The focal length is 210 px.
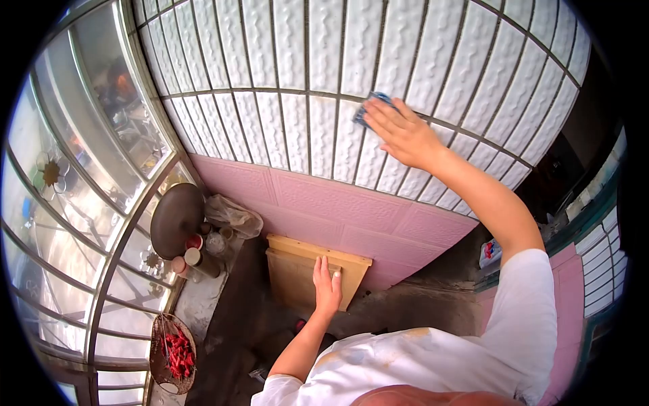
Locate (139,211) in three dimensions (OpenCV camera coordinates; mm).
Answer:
(-532, 25, 449)

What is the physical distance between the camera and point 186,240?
67.3 cm

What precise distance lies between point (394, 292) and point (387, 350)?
1194mm

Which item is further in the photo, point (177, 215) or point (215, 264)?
point (215, 264)

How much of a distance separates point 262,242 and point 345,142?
75.6 centimetres

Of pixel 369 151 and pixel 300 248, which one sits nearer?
pixel 369 151

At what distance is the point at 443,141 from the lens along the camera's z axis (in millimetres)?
333

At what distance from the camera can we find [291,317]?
129.4cm

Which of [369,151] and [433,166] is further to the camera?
[369,151]

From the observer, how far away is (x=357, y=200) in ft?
1.892

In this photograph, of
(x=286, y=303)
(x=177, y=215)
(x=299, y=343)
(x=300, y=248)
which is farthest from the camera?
(x=286, y=303)

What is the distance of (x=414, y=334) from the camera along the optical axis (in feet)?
0.915

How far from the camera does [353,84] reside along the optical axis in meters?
0.309

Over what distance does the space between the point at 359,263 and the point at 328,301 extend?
1.465 feet

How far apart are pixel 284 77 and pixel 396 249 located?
70.1cm

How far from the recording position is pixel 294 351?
0.374 metres

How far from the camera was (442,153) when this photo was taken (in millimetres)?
296

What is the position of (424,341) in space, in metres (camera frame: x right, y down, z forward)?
(0.171, 0.219, 0.243)

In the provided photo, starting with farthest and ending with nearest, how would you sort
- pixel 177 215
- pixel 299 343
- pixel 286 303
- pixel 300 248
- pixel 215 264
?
pixel 286 303 > pixel 300 248 > pixel 215 264 > pixel 177 215 > pixel 299 343

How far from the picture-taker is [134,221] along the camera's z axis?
43.0 cm

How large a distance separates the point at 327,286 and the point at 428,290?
48.99 inches

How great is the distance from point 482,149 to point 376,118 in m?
0.239

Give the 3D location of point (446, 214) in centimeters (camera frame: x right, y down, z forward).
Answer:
(36.7, 3.0, 50.7)
